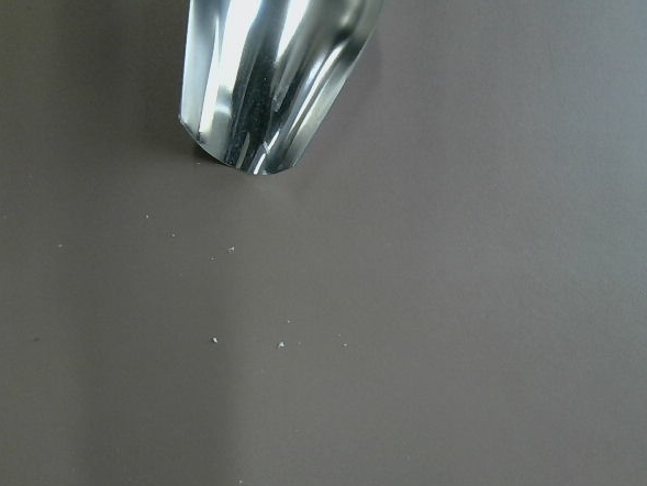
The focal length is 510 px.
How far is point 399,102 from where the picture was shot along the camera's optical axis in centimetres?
29.9

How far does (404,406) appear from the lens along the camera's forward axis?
1.007ft

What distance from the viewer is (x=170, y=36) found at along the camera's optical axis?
0.297 metres

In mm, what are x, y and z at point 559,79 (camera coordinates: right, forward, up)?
(139, 298, 96)

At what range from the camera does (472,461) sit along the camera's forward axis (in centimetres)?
30.9

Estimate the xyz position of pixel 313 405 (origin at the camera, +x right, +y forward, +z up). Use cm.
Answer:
(-0.6, 30.7, -9.8)

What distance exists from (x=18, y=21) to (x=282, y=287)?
0.720 feet

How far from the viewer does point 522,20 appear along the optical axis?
0.297 m

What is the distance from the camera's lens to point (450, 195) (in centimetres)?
30.1

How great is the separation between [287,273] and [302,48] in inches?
4.97

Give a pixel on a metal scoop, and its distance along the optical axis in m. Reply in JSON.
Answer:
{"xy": [269, 70], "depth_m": 0.274}

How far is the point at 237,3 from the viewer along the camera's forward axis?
26.5cm

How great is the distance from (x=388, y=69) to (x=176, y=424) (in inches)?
9.72

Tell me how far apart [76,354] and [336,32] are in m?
0.240

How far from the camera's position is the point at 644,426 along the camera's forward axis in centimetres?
30.8
